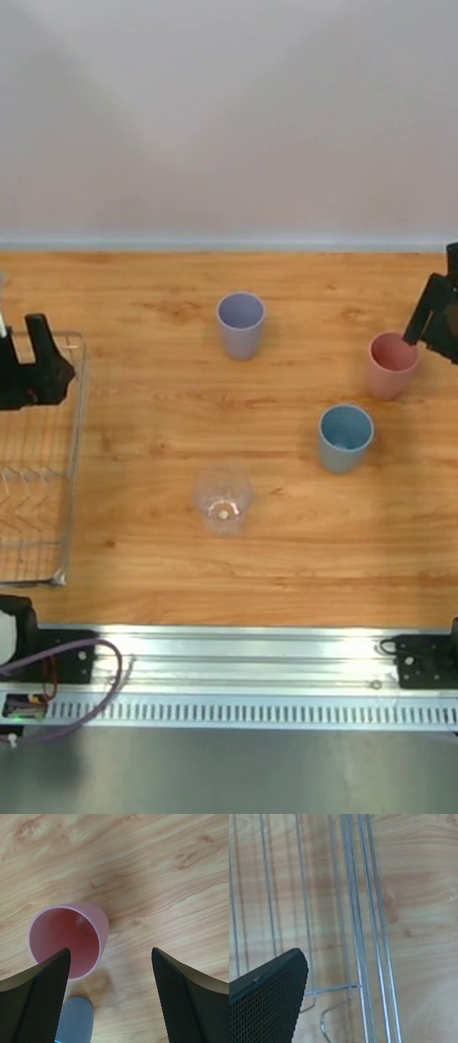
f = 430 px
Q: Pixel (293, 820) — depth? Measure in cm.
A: approximately 42.7 cm
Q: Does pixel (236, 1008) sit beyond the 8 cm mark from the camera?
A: yes
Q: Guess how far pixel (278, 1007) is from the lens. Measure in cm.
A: approximately 13.0 cm
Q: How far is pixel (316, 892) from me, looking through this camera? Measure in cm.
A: approximately 42.3 cm
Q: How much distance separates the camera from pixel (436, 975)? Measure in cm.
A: approximately 42.1 cm
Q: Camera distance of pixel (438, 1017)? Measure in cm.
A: approximately 41.9 cm
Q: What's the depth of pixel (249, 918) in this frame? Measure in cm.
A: approximately 42.0 cm
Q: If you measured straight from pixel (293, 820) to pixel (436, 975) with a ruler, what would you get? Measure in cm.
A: approximately 20.4 cm
